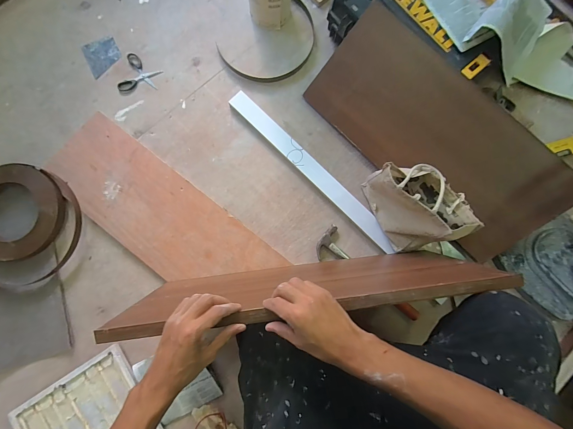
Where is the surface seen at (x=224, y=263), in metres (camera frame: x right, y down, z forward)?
(-0.167, 0.132, 0.724)

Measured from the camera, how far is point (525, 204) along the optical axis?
689mm

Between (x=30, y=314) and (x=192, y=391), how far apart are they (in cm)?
44.7

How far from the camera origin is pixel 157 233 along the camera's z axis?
0.732 metres

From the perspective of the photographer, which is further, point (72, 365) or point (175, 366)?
point (72, 365)

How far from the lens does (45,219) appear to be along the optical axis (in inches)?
27.61

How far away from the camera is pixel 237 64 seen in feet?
2.702

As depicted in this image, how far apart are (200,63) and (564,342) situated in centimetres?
129.9

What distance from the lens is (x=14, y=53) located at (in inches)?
31.82

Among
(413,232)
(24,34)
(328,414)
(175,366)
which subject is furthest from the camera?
(24,34)

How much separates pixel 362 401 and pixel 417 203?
406 mm

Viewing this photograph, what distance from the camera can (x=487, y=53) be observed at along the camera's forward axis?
72.3cm

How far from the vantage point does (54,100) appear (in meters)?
0.789

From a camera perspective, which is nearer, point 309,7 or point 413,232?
point 413,232

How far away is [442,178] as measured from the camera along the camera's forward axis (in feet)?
2.050

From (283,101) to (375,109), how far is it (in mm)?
272

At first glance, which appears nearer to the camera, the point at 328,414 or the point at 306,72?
the point at 328,414

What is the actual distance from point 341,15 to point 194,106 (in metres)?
0.492

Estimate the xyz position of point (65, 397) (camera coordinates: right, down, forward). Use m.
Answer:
(-0.549, 0.454, 0.670)

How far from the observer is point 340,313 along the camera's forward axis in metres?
0.387

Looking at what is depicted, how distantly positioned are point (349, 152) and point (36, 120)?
0.897 meters

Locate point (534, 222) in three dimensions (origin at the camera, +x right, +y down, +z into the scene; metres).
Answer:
(0.638, 0.021, 0.695)

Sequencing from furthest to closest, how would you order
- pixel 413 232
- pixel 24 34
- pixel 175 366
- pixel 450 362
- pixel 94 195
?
pixel 24 34 → pixel 94 195 → pixel 413 232 → pixel 450 362 → pixel 175 366
